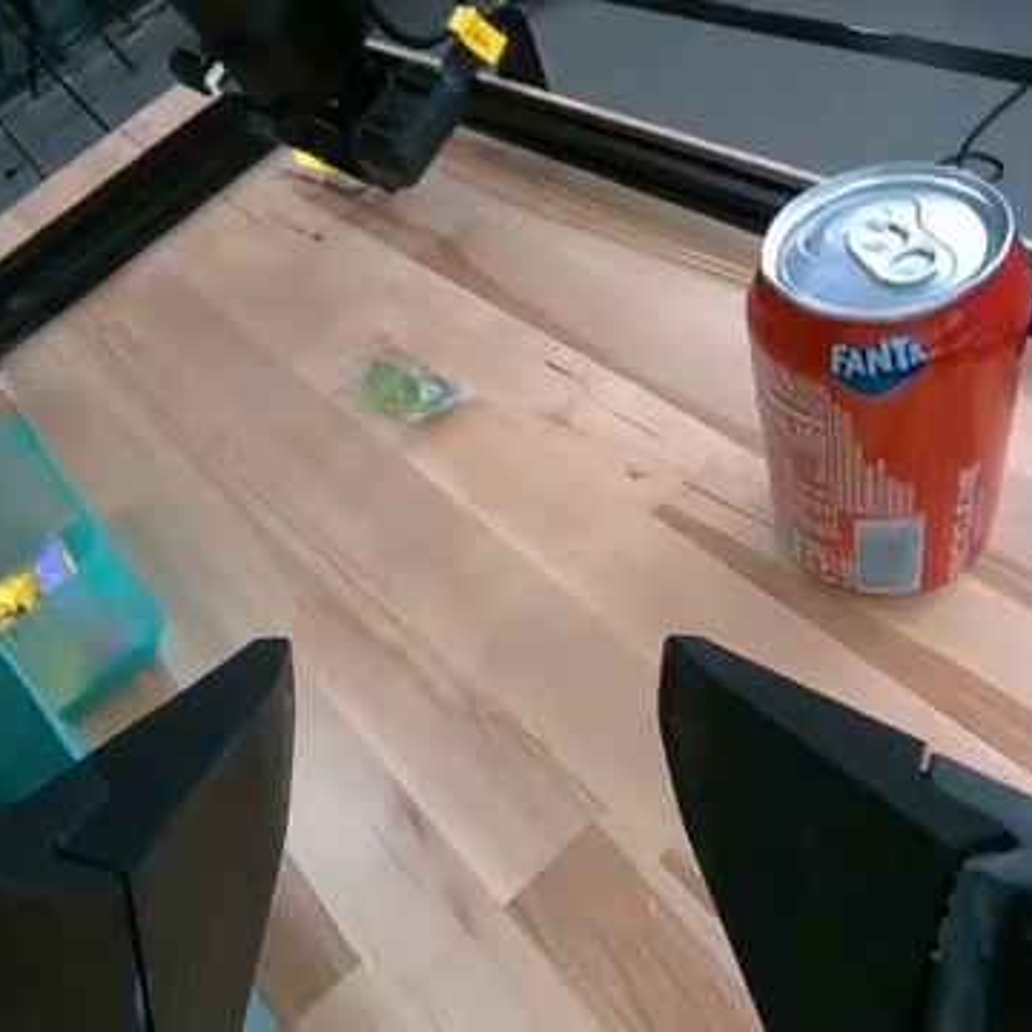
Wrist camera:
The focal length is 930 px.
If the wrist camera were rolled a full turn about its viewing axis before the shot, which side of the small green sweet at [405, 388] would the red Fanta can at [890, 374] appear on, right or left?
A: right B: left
A
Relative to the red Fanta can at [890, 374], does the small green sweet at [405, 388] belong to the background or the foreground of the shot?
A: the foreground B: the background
B
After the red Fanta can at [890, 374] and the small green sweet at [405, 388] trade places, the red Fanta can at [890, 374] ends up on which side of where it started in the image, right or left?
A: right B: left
B
